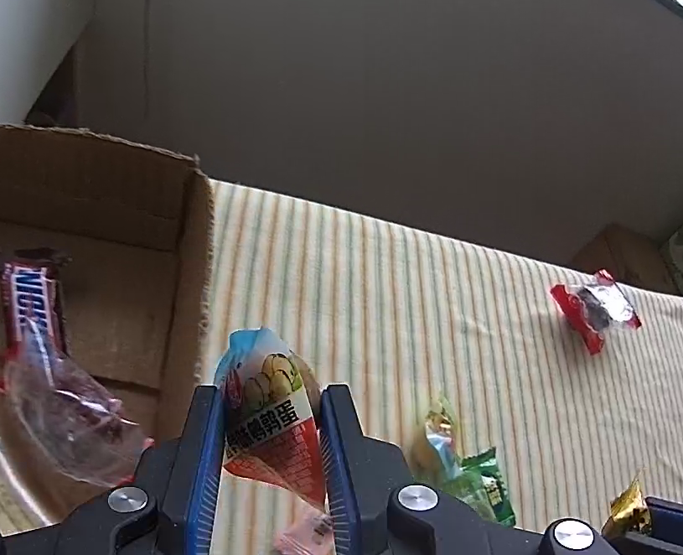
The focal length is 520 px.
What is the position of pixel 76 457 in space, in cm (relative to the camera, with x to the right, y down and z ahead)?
(-8.6, 6.1, 14.8)

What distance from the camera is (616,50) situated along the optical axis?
24.13 inches

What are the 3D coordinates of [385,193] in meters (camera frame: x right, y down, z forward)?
(0.074, -0.136, 0.833)

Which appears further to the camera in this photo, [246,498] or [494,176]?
[494,176]

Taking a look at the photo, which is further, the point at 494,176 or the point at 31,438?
the point at 494,176

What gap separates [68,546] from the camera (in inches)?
2.32

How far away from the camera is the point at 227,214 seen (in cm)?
29.2

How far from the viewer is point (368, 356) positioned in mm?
274

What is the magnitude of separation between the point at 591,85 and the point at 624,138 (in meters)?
0.140

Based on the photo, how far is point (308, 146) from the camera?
2.454 ft

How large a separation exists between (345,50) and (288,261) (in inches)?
17.24

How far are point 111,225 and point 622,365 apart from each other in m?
0.361

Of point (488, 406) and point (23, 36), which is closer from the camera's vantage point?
point (488, 406)

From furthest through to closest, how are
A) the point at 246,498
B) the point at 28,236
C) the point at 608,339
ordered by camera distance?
the point at 608,339 → the point at 28,236 → the point at 246,498

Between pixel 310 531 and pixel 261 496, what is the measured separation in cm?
2.7

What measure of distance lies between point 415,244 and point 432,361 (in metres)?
0.083

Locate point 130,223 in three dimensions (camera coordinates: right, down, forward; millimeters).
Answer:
(-108, -28, 248)

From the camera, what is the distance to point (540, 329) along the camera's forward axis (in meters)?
0.334

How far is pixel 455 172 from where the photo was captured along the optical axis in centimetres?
79.8

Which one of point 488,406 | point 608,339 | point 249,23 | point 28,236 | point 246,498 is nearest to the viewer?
point 246,498

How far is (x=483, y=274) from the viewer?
13.44 inches

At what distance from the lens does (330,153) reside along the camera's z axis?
76.0cm

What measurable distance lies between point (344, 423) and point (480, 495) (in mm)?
180
